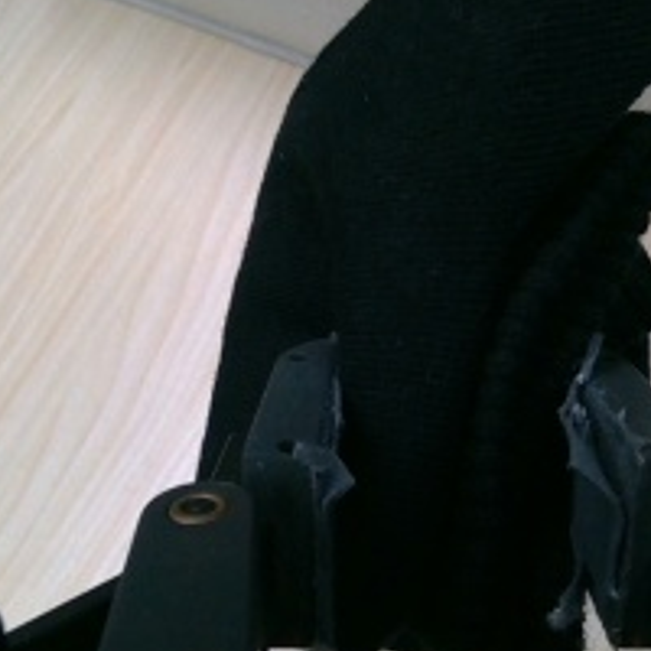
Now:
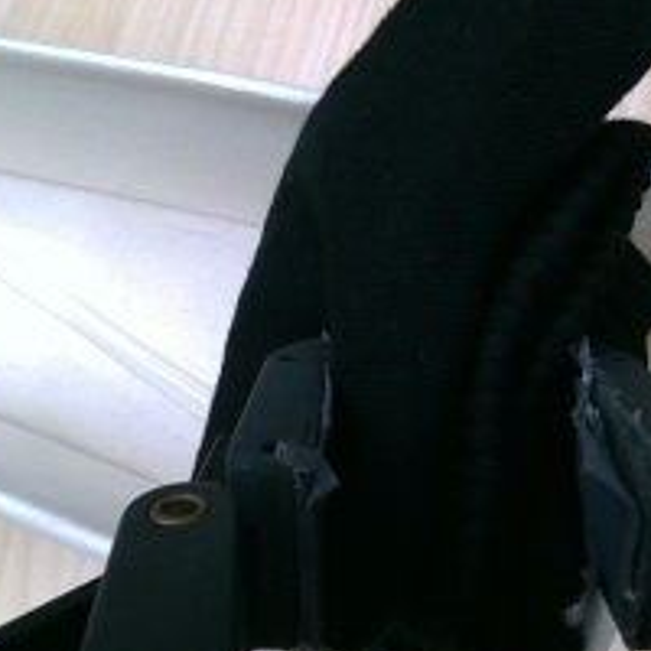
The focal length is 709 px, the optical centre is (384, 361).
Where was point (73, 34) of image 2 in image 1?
out of view
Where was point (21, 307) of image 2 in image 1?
out of view
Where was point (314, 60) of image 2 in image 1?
out of view
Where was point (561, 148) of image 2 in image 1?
on the gripper
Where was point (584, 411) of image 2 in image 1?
on the gripper
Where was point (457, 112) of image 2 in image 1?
moved
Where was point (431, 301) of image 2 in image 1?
moved
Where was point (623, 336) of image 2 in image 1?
on the gripper
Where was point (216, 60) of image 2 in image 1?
out of view
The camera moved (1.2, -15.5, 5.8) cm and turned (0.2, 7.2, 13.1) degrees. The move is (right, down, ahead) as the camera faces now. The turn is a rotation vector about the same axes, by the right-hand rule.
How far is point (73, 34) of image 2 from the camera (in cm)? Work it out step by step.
Same point in image 1: out of view, so can't triangulate
Estimated depth ≈ 31.7 cm
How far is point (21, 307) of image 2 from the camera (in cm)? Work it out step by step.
Same point in image 1: out of view, so can't triangulate
Estimated depth ≈ 28.1 cm
